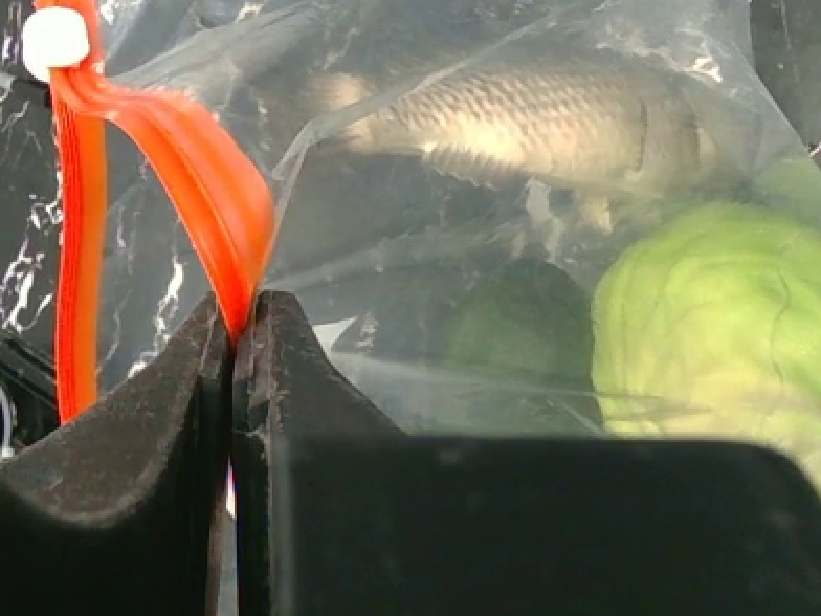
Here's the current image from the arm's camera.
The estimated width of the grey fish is 5.7cm.
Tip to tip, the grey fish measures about 13.6cm.
